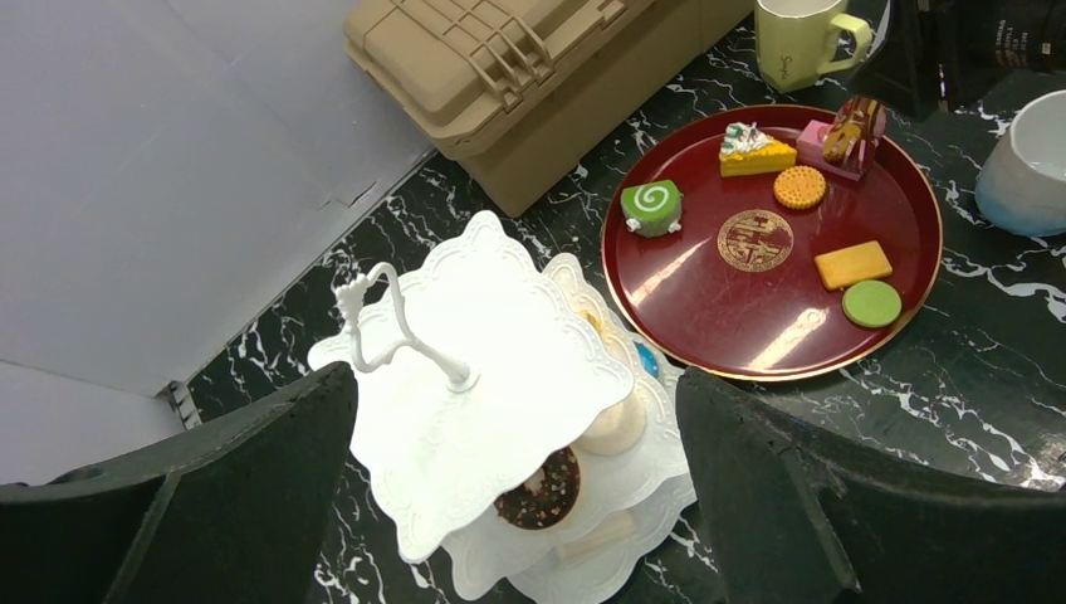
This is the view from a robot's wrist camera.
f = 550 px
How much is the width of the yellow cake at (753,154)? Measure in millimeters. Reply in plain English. The true width of the yellow cake at (753,154) is 62mm.
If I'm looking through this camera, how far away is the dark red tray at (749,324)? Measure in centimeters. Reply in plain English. Seen from the camera, the dark red tray at (749,324) lies at a depth of 51.3cm.
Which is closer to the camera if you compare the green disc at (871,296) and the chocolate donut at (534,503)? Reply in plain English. Comparing the green disc at (871,296) and the chocolate donut at (534,503), the smaller distance from the camera belongs to the chocolate donut.
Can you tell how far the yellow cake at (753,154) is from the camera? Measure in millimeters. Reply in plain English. Along the camera's viewing axis, the yellow cake at (753,154) is 545mm out.
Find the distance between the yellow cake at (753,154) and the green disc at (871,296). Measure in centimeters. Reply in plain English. From the yellow cake at (753,154) to the green disc at (871,296) it is 17.7cm.
